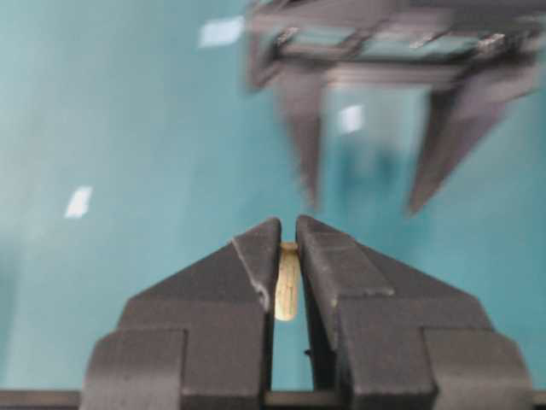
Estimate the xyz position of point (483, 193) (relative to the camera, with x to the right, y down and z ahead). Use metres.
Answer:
(0.136, -0.012, 0.353)

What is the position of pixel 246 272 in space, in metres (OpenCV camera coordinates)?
(-0.004, 0.012, 0.106)

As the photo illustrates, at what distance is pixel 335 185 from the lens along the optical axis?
0.358m

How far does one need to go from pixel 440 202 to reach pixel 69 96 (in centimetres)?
26.1

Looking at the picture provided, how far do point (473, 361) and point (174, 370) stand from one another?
1.64 inches

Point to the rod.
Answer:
(287,294)

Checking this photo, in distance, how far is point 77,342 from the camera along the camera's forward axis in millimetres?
328

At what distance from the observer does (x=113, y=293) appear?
1.107 feet

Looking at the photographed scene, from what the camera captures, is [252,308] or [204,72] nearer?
[252,308]

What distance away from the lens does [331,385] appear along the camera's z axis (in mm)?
112

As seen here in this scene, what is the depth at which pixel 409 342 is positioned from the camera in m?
0.078

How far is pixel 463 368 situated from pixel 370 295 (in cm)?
2.0

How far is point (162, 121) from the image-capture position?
1.238ft

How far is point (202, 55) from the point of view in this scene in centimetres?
39.4

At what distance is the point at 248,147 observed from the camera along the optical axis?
1.211 feet

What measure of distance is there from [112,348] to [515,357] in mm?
56

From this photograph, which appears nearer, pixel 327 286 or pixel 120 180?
pixel 327 286

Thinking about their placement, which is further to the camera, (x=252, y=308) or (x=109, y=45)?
(x=109, y=45)
